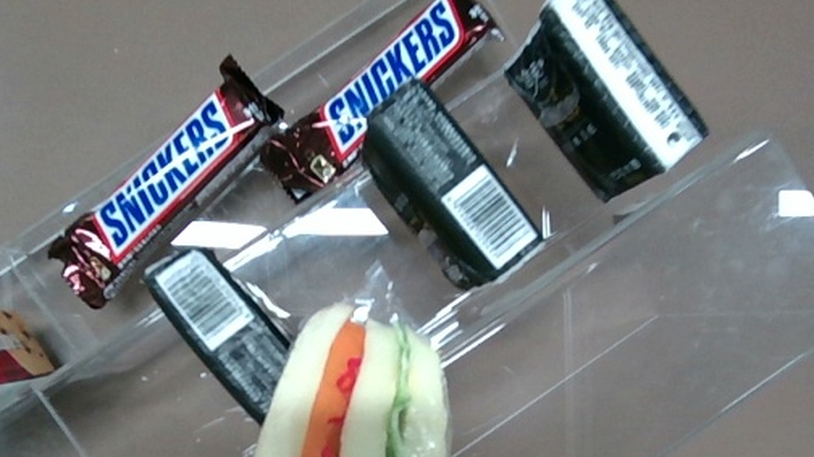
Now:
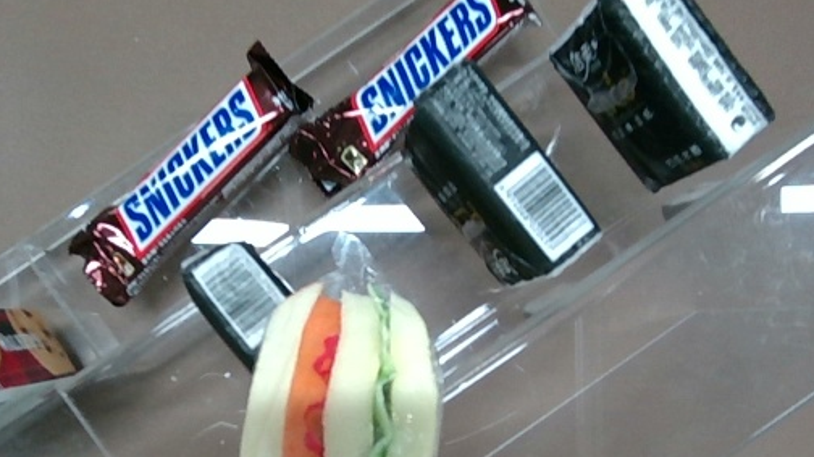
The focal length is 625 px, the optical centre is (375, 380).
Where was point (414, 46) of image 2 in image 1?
[380, 59]
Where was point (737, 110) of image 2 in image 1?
[672, 127]
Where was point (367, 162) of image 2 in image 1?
[335, 171]
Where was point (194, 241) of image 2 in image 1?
[174, 244]
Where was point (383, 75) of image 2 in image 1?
[350, 87]
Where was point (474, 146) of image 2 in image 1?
[422, 160]
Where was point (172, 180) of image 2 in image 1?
[146, 187]
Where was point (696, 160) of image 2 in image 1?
[637, 173]
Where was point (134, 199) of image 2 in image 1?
[110, 206]
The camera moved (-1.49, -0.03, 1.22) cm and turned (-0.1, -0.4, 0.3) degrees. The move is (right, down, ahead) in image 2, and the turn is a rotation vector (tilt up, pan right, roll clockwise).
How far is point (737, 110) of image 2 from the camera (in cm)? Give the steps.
Match in image 1: (672, 127)
Lens distortion: small
Corrected for the turn = (672, 127) rotated by (0.1, 0.4, -0.3) degrees = (676, 123)
Shift in x = 676 − 737 = -61 px
Pixels from centre = 676 − 375 = 301 px
Depth = (focal length × move right − pixels from centre × move ahead) ÷ shift = (625 × (-1.49) − 301 × 1.22) ÷ (-61) = (-931.25 − 367.22) ÷ (-61) = -1298.47 ÷ (-61) = 21.3 cm
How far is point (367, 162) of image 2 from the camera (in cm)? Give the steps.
Match in image 1: (335, 171)
Lens distortion: small
Corrected for the turn = (335, 171) rotated by (0.1, 0.4, -0.3) degrees = (338, 170)
Shift in x = 338 − 367 = -29 px
Pixels from centre = 338 − 375 = -37 px
Depth = (focal length × move right − pixels from centre × move ahead) ÷ shift = (625 × (-1.49) − (-37) × 1.22) ÷ (-29) = (-931.25 − (-45.14)) ÷ (-29) = -886.11 ÷ (-29) = 30.6 cm
